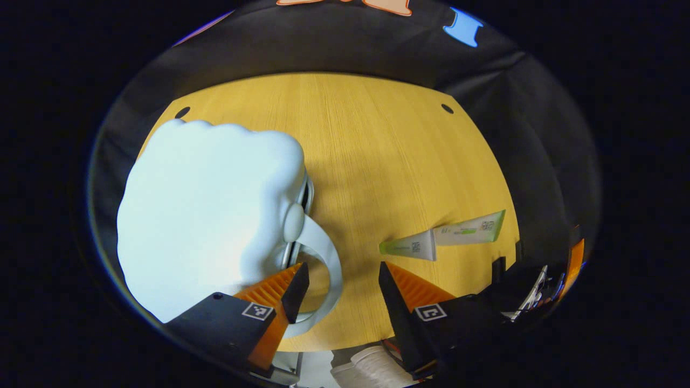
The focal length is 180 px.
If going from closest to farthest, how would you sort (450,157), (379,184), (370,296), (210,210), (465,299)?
(465,299), (210,210), (370,296), (379,184), (450,157)

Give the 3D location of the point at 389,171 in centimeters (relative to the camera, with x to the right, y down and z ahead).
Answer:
(8.4, -5.6, 31.7)

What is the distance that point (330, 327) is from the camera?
7.91 inches

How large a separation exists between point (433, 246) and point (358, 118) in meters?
0.333

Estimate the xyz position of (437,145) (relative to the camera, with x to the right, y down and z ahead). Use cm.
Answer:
(23.9, -15.1, 38.0)

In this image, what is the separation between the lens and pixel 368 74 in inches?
17.25

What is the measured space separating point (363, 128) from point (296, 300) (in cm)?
35.9

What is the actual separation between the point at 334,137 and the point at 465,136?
45.2cm

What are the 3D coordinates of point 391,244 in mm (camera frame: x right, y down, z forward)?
(63, 74, 223)

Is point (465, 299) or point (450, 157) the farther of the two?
point (450, 157)

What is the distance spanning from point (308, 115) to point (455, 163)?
14.99 inches

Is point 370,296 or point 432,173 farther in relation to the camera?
point 432,173

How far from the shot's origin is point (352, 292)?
231 millimetres

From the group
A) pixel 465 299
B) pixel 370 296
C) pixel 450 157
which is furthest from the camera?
pixel 450 157

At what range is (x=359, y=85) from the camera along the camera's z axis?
0.411 m

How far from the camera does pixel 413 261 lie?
10.56 inches

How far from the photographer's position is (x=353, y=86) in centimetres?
40.2

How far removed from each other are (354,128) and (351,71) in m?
0.309

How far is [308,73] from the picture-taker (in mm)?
395

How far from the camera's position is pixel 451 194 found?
1.092ft

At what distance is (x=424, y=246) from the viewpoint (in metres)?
0.151

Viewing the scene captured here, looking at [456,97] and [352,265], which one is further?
[456,97]
